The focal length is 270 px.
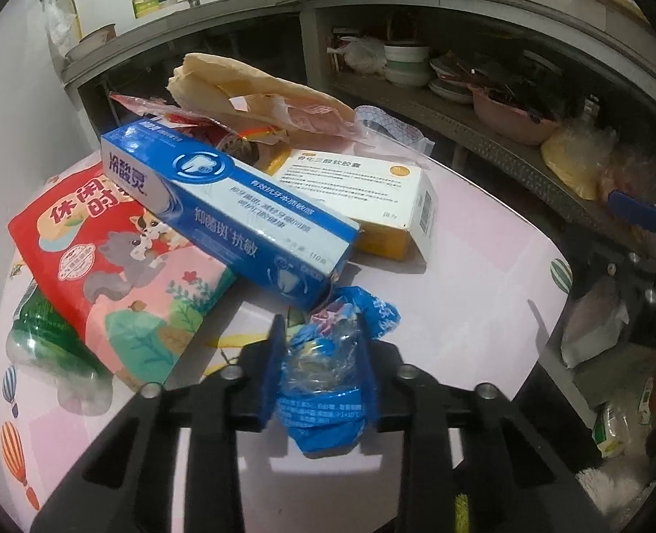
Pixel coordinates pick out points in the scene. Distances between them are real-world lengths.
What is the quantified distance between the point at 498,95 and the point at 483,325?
534mm

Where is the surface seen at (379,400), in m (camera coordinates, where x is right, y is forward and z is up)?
(0.015, 0.070, -0.039)

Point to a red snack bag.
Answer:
(112, 262)

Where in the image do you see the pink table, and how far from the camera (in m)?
[472, 311], 0.143 m

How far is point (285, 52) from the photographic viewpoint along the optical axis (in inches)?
45.70

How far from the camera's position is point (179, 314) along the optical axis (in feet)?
0.386

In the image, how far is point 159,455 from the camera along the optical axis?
0.152 ft

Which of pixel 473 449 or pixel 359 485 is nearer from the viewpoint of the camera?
pixel 473 449

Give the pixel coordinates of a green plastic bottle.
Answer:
[46,342]

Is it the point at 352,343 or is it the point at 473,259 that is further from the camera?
the point at 473,259

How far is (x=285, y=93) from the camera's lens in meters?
0.174

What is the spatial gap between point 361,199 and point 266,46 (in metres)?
1.500

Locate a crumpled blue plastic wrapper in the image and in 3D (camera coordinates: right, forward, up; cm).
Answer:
(327,372), at (0.0, 10.2, -4.2)

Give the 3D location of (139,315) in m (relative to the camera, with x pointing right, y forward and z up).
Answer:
(-0.093, 0.108, -0.025)

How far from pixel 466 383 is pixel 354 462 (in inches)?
2.70

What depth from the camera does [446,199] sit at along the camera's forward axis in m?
0.205

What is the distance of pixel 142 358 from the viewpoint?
3.94 inches

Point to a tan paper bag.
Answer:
(253,91)

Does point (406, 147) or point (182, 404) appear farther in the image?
point (406, 147)

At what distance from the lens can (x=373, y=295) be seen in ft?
0.507

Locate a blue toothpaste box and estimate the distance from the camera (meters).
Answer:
[231, 201], 0.128 meters

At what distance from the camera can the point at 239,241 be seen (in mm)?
129

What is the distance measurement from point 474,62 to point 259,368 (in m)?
1.051
